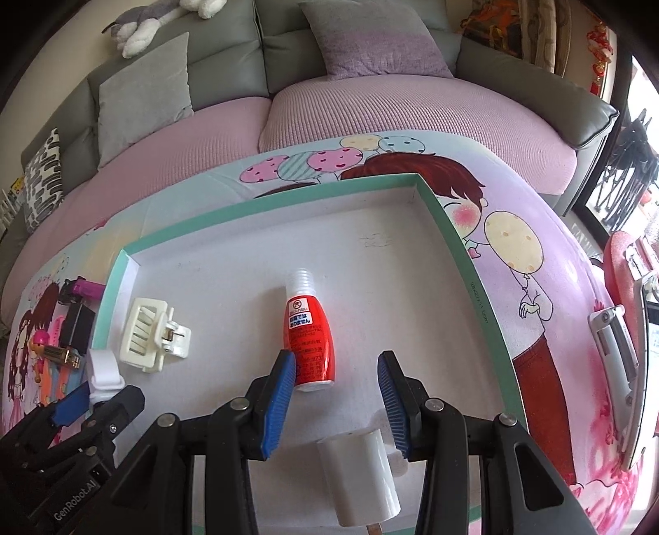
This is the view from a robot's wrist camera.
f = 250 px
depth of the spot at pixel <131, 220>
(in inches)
Roughly 10.5 inches from the viewpoint.
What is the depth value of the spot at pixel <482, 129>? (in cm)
Roughly 34.7 centimetres from the viewpoint.
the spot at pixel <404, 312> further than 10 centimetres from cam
yep
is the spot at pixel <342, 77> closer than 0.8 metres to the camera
yep
